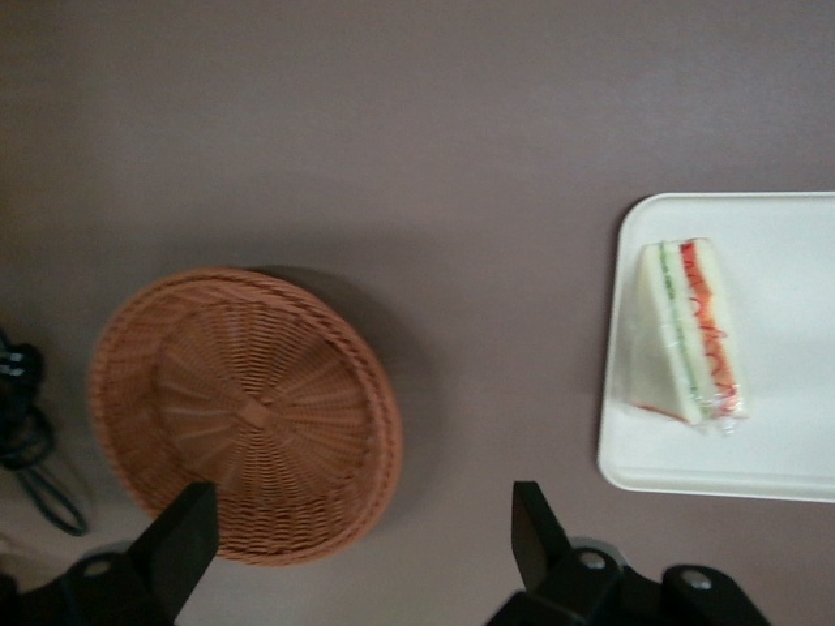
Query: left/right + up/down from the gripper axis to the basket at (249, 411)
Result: Left 15.1 cm; down 8.9 cm.
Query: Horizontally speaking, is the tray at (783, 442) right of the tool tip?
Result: Yes.
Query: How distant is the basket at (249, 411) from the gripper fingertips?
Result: About 35.8 cm.
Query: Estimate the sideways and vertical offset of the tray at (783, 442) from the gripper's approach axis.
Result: Right 33.1 cm; down 10.0 cm.
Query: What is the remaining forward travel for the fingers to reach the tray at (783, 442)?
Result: About 26.2 cm.
